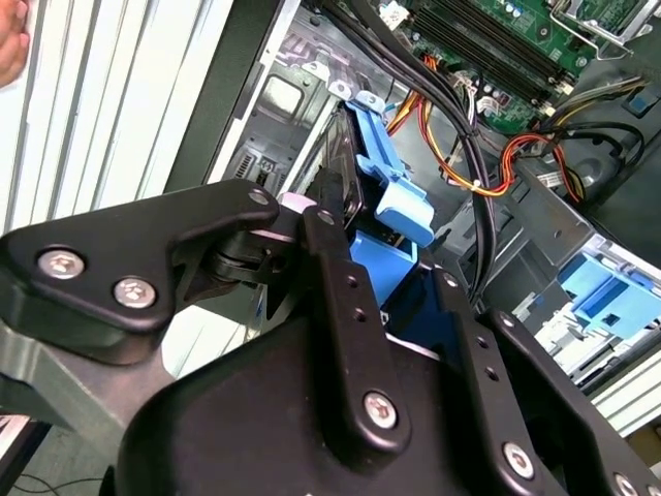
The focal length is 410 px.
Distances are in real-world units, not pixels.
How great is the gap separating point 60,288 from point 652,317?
0.35m

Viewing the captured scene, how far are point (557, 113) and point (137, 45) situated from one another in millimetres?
374

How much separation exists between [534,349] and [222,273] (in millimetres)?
86

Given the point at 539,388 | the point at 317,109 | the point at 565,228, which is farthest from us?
the point at 317,109

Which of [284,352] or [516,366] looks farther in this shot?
[516,366]

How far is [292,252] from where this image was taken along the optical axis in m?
0.11

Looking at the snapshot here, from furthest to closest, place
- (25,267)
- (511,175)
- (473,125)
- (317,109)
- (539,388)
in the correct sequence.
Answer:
(317,109)
(511,175)
(473,125)
(539,388)
(25,267)

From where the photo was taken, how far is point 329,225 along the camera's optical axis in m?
0.11

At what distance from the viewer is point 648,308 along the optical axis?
28.0cm

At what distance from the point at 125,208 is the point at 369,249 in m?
0.07

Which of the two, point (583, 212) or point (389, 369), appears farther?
point (583, 212)

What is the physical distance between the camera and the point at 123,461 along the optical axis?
0.06 meters

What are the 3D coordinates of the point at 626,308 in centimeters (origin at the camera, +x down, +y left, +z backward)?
(4.4, -20.6, -28.0)

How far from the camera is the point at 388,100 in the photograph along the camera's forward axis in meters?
0.31

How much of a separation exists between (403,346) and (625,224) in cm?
37.7

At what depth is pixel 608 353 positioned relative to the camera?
310 millimetres

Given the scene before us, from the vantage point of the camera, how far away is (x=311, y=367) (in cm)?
7.6

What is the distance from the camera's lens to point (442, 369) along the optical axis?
0.09 meters

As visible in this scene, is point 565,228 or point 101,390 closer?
point 101,390

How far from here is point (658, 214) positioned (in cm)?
33.9

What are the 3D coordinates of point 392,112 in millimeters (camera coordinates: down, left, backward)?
(-103, -50, -317)

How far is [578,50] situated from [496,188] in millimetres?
139

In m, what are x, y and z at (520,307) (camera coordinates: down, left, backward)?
(0.044, -0.135, -0.287)
